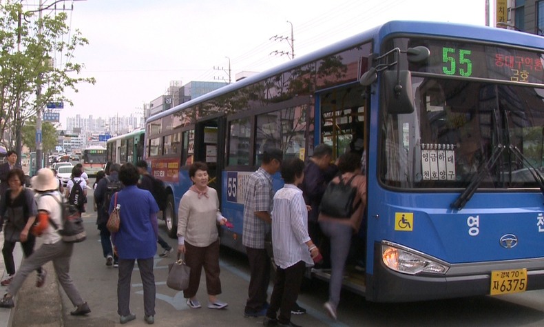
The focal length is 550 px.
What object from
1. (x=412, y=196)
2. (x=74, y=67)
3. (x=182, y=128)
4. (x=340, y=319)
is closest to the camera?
(x=412, y=196)

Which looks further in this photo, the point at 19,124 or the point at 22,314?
the point at 19,124

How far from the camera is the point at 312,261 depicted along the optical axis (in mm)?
5555

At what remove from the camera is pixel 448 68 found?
538 cm

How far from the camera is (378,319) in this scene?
6219 millimetres

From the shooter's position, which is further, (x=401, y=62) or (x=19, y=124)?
(x=19, y=124)

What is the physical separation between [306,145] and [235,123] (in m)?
2.47

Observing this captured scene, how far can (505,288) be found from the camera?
5.35 meters

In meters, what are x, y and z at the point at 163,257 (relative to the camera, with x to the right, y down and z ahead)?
(-2.04, 1.77, 10.27)

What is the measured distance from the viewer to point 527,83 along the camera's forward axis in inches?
223

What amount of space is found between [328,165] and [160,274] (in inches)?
151

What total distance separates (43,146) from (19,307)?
69194 millimetres

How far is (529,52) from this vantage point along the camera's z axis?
579 centimetres

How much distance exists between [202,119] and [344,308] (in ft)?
17.8

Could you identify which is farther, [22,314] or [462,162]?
[22,314]

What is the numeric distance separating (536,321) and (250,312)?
10.5 ft

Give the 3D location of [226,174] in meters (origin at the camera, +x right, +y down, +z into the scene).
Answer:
(-0.77, 0.19, 9.23)

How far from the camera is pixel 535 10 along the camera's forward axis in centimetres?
2462

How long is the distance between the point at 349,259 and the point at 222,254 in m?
4.74

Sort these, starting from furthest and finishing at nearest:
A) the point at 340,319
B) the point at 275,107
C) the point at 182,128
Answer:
the point at 182,128 > the point at 275,107 > the point at 340,319

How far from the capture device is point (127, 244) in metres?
5.80

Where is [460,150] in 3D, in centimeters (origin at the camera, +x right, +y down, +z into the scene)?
(185, -13, 537)

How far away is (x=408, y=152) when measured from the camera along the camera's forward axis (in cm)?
523
